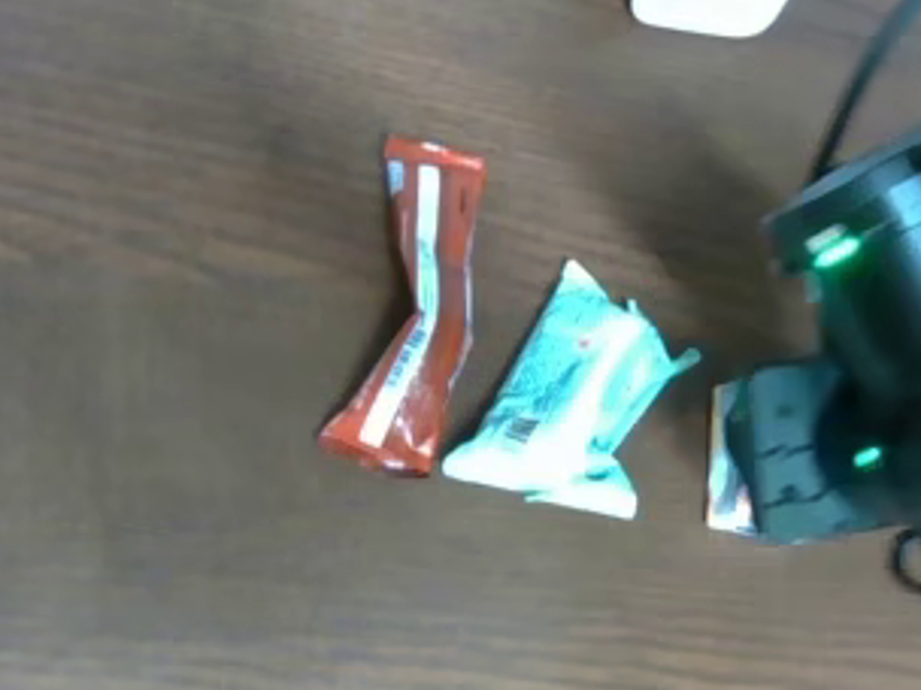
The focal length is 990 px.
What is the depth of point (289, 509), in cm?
42.7
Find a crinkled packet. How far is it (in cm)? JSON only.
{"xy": [592, 373], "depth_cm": 44.6}
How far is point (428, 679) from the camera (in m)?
0.429
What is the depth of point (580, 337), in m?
0.458
